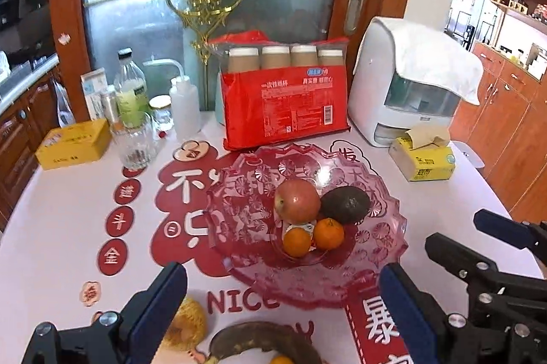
If this image were mirrored top-to-bottom, would the apple located at (296, 201) then be to the right or left of the netted pear located at (191, 321)? Answer: Right
Sweeping across the image from its right edge, which of the netted pear located at (191, 321) or the apple located at (296, 201) would the gripper draw level with first? Answer: The apple
Towing the netted pear located at (191, 321) and the dark avocado located at (345, 205) away from the lens together, is the netted pear located at (191, 321) the trailing one? Answer: Yes
